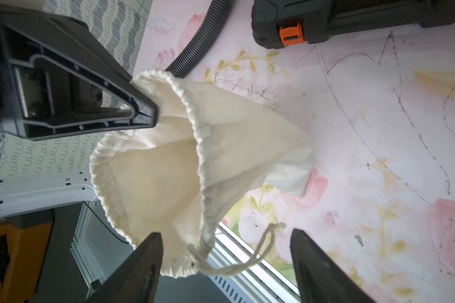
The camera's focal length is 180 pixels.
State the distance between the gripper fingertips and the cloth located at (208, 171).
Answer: 3.6cm
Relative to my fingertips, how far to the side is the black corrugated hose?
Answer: 7.0cm to the left
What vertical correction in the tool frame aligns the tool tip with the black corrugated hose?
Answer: 8.1cm up
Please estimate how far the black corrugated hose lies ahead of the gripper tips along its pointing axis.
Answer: 42.4cm
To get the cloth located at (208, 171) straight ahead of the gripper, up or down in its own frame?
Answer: up
